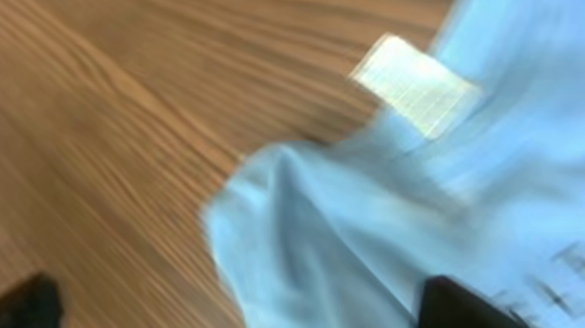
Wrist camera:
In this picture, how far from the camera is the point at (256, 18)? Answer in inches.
Somewhere near 9.7 inches.
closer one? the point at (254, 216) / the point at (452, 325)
The point at (452, 325), by the look of it.
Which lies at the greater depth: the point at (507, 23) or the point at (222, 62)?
The point at (222, 62), it's more distant.
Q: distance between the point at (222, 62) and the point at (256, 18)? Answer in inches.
They're about 1.1 inches apart.
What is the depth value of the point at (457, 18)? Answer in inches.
I'd say 8.5 inches.
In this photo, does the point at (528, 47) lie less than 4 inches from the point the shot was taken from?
nope
